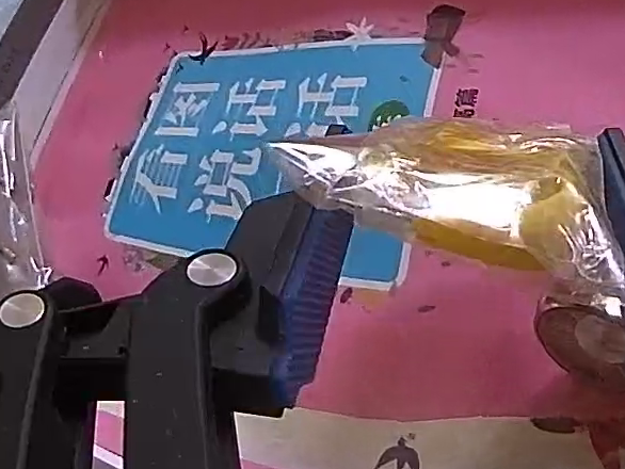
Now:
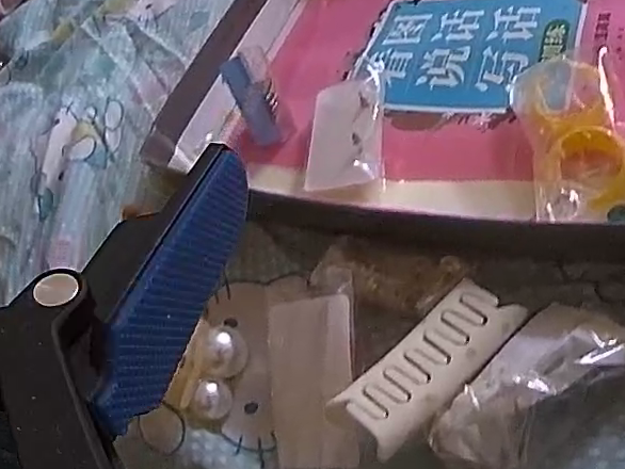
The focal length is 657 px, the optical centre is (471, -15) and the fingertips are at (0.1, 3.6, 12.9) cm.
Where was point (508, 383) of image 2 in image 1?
out of view
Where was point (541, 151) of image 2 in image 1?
[361, 360]
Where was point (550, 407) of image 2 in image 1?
out of view
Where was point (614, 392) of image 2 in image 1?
out of view
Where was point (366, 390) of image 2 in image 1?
out of view
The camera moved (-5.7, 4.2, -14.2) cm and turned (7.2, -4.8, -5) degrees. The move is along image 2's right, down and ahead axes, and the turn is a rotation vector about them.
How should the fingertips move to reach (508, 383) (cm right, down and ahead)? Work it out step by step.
Same point in image 1: out of view, so can't triangulate
Estimated depth: about 18.2 cm
Right of the camera: about 1.2 cm
Down from the camera: about 12.8 cm
Offset = (right, down, depth) - fingertips = (1.2, 12.8, 18.2) - (0.1, 3.6, 12.9) = (1.1, 9.2, 5.3) cm
Between the fingers? no
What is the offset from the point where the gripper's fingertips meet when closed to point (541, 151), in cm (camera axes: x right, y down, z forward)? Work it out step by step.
Same point in image 1: (361, 360)
Lens distortion: too large to triangulate
Estimated depth: about 26.7 cm
Right of the camera: about 2.9 cm
Down from the camera: about 7.0 cm
Offset = (right, down, depth) - fingertips = (2.9, 7.0, 26.7) - (0.1, 3.6, 12.9) = (2.8, 3.4, 13.8) cm
Between the fingers? no
